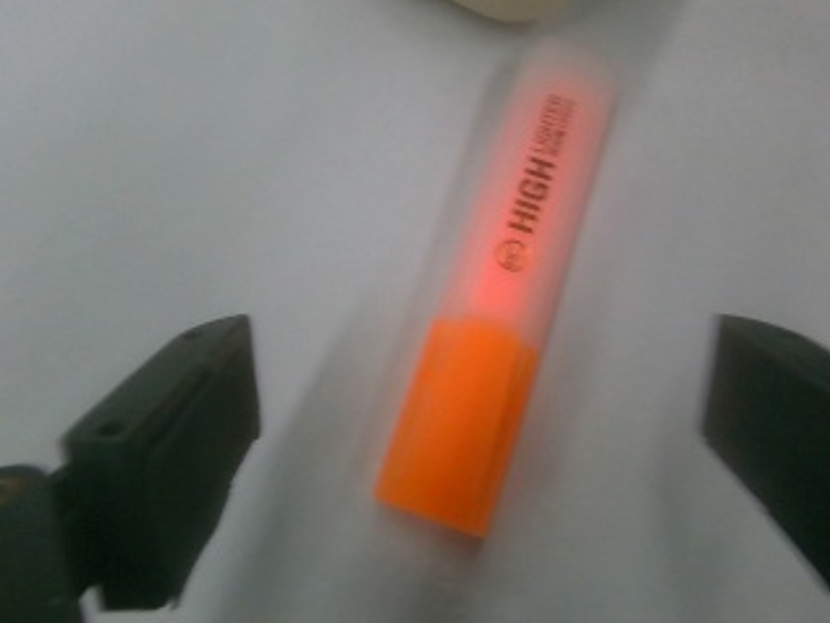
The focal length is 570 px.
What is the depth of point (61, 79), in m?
0.15
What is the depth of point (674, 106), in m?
0.15
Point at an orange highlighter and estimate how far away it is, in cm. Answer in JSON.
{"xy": [441, 477], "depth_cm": 11.4}
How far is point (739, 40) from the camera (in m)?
0.16
